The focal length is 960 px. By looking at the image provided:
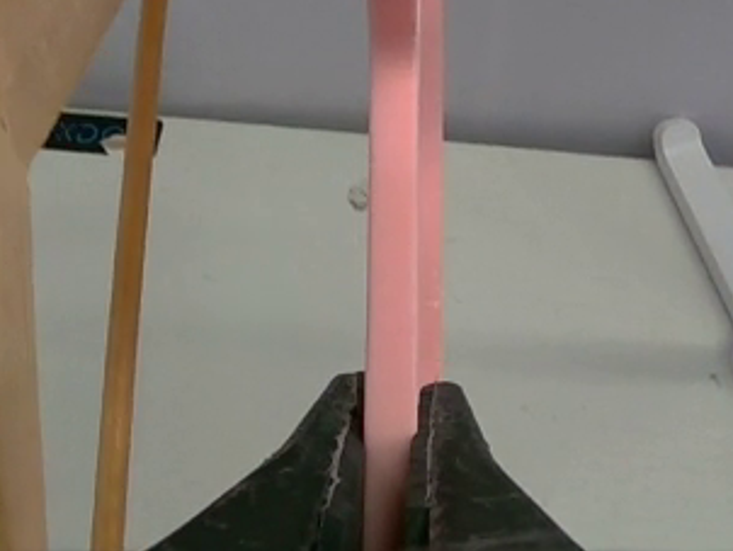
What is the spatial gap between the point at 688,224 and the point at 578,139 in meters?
0.103

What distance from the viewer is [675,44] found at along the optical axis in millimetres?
601

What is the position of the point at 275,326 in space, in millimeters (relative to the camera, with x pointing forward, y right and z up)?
(625, -58, -33)

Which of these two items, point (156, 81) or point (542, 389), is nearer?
point (156, 81)

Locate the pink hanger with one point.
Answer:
(401, 185)

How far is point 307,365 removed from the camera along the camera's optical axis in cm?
61.0

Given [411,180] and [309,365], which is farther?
[309,365]

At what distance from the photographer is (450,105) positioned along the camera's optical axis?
677mm

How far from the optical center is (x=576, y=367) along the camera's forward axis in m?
0.603

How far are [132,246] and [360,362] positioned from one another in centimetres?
32.1

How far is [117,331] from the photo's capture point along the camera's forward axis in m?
0.294

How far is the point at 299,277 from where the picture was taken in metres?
0.642

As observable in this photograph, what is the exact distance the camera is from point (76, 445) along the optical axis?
0.590 metres

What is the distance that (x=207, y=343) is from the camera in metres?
0.621

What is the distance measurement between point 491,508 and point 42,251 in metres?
0.612

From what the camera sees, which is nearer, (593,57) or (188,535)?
(188,535)

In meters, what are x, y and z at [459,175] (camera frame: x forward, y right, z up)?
(0.676, 0.067, 0.070)

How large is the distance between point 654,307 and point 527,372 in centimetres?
9.9
